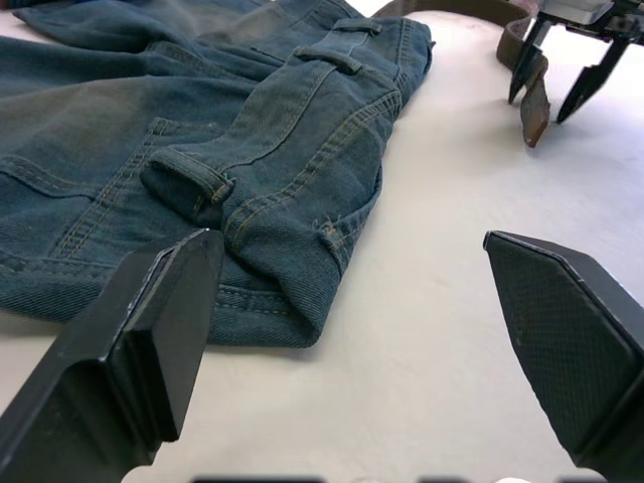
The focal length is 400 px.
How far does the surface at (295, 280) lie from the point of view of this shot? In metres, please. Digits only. 0.18
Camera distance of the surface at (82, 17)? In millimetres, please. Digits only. 371
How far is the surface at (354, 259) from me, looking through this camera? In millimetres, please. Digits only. 218
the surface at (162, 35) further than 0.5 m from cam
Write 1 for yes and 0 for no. 0
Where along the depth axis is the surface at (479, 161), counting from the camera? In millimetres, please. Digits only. 287
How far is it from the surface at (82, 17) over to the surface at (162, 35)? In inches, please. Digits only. 4
